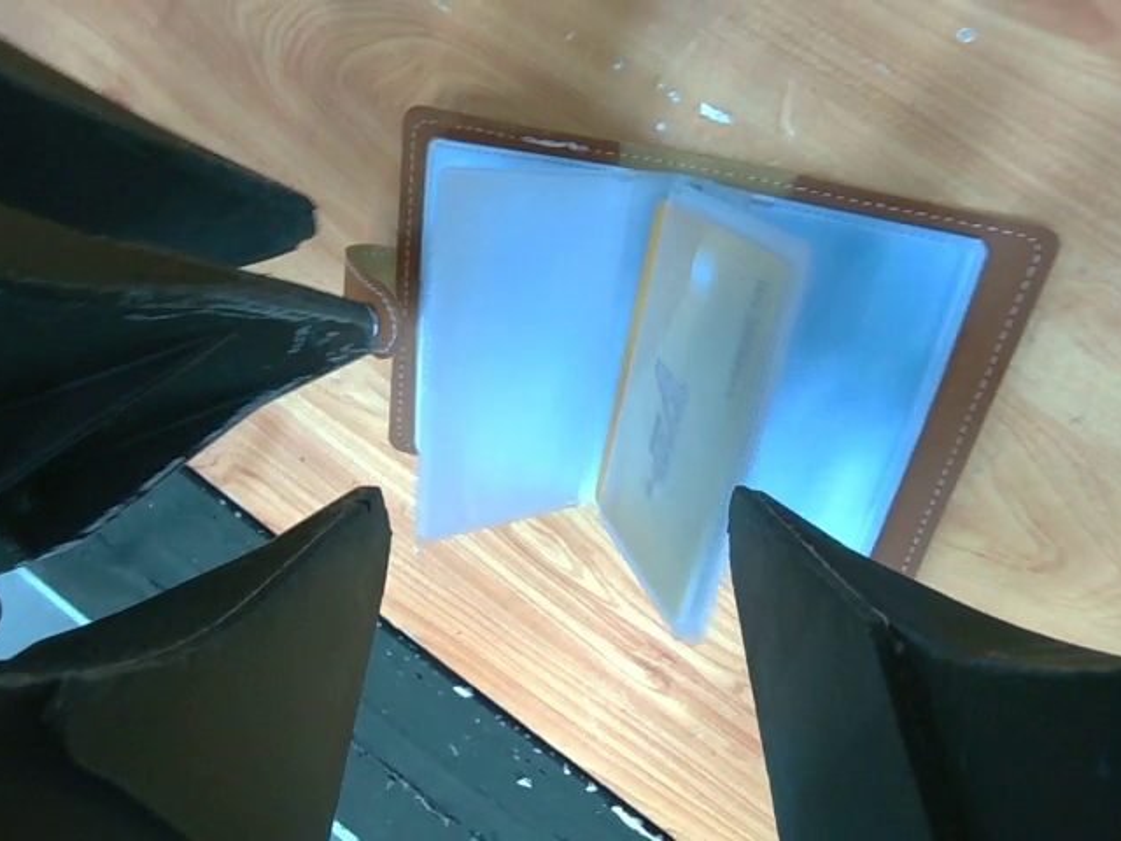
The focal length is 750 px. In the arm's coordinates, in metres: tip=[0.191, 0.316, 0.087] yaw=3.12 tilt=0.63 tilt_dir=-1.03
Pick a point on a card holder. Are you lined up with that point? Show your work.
Card holder: pixel (505, 288)
Where the gripper would land if lowered vertically: (617, 411)
Offset right in the picture ≈ -0.028 m
Offset up in the picture ≈ 0.032 m
Picture right, in the arm's axes = (cos(yaw), sin(yaw)) = (cos(3.12), sin(3.12)) = (-1.000, 0.022)
Picture up, in the arm's axes = (-sin(yaw), cos(yaw)) = (-0.022, -1.000)
Move = offset right · picture right + offset up · picture up = -0.028 · (-1.000, 0.022) + 0.032 · (-0.022, -1.000) = (0.027, -0.033) m
Target = tip + move = (0.191, 0.316) + (0.027, -0.033) = (0.218, 0.283) m
Distance to move = √(0.027² + (-0.033)²) = 0.043 m
Lined up (within 0.02 m)? 0.043 ≥ 0.02, so no
